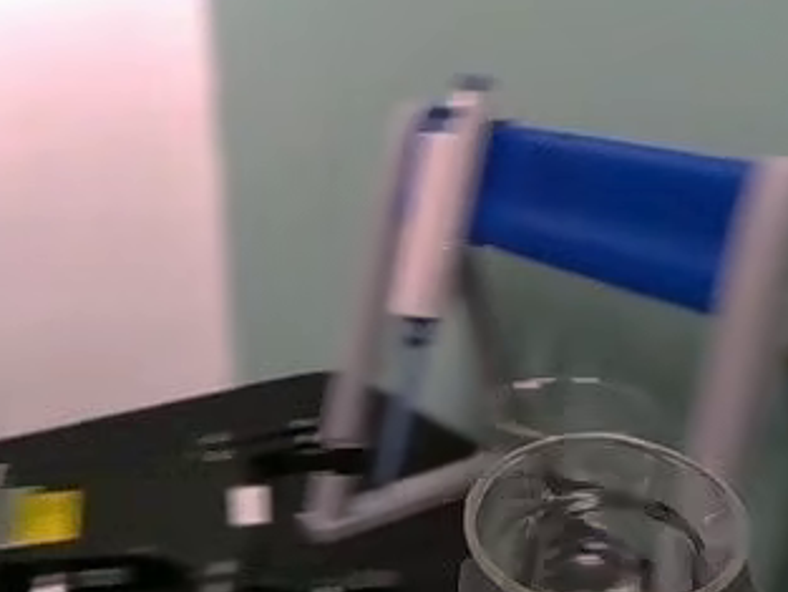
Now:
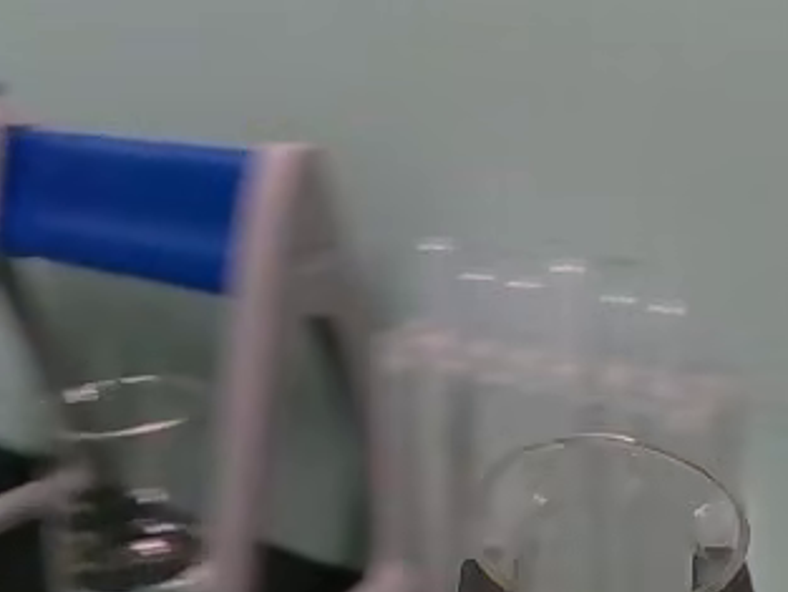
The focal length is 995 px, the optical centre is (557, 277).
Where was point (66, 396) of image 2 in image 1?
[511, 387]
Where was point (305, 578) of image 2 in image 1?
out of view
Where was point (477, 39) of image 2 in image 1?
out of view
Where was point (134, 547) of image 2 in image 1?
[570, 552]
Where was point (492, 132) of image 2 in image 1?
out of view
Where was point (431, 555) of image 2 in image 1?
out of view
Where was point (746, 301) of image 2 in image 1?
out of view
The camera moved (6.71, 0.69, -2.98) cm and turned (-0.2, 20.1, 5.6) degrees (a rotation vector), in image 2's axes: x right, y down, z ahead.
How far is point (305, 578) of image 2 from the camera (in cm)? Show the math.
Match in image 1: out of view, so can't triangulate
Depth by eye: about 59.3 cm
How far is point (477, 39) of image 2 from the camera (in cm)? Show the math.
Match in image 1: out of view, so can't triangulate
Depth by eye: about 48.0 cm
